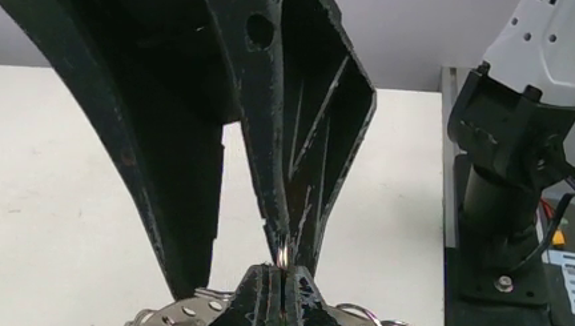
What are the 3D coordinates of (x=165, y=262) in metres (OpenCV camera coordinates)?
(-0.040, 0.033, 0.190)

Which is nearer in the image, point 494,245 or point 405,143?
point 494,245

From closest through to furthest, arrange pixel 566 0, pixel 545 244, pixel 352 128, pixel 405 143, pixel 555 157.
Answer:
pixel 352 128
pixel 566 0
pixel 555 157
pixel 545 244
pixel 405 143

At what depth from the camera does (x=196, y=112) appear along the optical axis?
0.208 metres

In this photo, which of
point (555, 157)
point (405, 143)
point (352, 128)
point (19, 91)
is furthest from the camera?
point (19, 91)

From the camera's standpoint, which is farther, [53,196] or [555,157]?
[53,196]

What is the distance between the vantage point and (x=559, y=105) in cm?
42.1

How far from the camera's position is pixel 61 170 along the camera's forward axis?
2.039ft

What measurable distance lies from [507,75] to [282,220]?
0.317 m

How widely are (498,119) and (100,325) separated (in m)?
0.347

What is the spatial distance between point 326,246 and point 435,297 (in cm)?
10.6

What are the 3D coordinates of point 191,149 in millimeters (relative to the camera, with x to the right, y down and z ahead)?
(-34, -4, 205)

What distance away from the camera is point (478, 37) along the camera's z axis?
740 millimetres

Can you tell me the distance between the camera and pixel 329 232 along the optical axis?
0.530 m

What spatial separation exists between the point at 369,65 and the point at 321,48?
614 millimetres

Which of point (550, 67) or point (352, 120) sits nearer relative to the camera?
point (352, 120)

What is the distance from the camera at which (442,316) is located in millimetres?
446

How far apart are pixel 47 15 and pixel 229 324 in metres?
0.118

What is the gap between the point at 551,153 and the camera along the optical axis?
0.431 m

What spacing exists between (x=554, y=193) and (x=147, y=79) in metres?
0.470

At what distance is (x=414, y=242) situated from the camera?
514mm

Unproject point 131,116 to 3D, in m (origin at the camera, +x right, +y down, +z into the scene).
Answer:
(-0.049, -0.014, 0.182)

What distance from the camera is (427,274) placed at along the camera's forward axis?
481 millimetres
